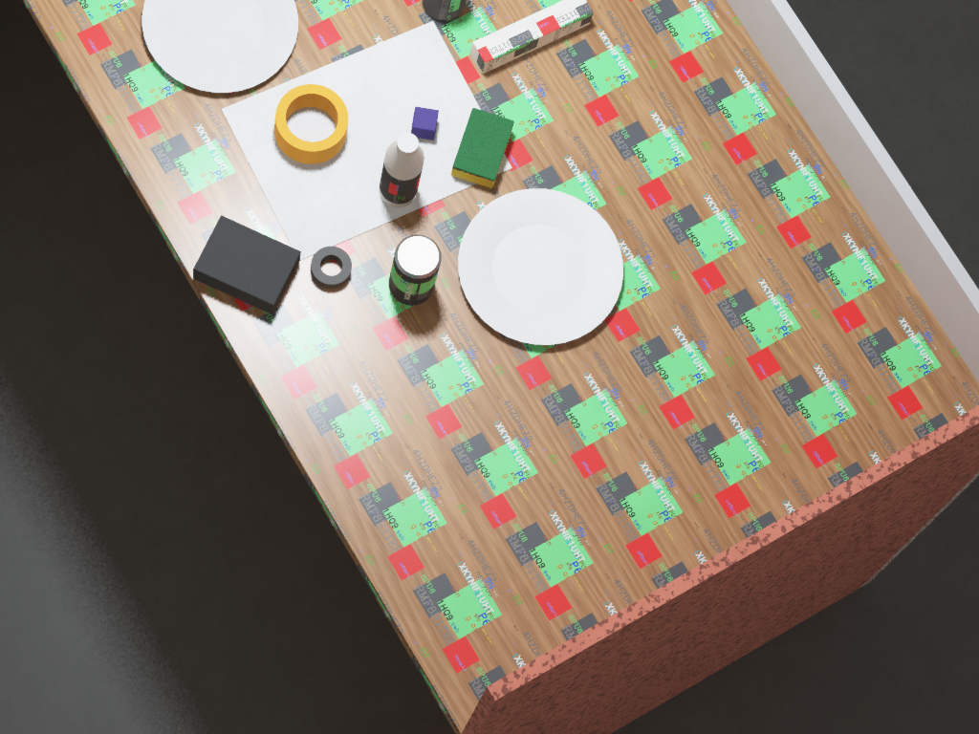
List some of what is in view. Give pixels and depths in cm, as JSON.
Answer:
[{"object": "bottle", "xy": [402, 171], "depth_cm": 385.1}, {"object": "can", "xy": [414, 269], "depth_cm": 381.8}]

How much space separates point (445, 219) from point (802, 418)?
593 mm

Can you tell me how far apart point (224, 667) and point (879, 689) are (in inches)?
45.17

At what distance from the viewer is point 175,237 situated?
154.47 inches

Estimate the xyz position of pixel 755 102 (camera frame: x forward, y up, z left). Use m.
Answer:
(4.092, 0.397, -0.400)

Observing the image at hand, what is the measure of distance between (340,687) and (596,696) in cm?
80.3

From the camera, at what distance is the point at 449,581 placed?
381.0cm

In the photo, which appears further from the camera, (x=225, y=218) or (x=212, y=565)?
(x=212, y=565)

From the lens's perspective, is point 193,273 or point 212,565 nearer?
point 193,273

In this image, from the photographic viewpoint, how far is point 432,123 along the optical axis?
3.983m

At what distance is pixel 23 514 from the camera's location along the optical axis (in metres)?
4.724

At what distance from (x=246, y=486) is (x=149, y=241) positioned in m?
0.490

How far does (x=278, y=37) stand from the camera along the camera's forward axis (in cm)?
402.7

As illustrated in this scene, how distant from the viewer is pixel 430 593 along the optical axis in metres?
3.802

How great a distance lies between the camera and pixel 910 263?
4001 mm

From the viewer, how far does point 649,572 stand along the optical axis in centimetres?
384.5

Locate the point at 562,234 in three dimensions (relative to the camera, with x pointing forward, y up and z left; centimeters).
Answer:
(398.7, 19.4, -10.7)
